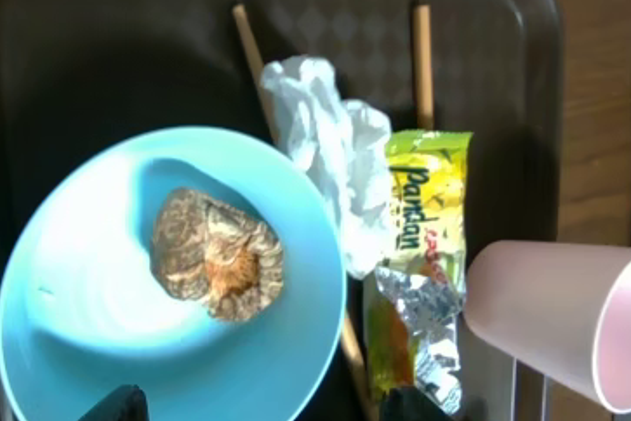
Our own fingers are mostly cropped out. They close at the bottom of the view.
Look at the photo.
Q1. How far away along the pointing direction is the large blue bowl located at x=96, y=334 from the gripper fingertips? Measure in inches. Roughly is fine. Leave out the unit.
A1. 4

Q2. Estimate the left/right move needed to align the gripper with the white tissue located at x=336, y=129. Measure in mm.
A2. 24 right

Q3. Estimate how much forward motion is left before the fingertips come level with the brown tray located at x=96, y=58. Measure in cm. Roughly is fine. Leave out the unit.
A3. 14

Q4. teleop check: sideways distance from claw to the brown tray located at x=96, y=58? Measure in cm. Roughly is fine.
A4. 6 left

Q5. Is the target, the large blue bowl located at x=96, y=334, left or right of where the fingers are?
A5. left

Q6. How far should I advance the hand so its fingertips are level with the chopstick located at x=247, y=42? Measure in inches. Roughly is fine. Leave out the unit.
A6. 6

